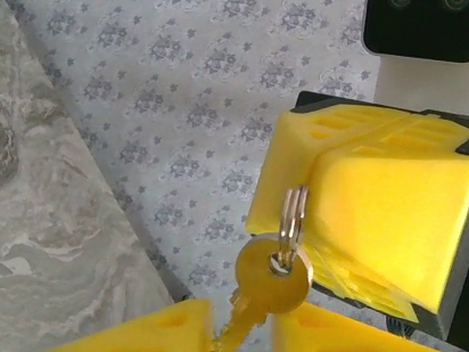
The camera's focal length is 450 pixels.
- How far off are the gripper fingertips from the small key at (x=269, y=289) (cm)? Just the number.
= 2
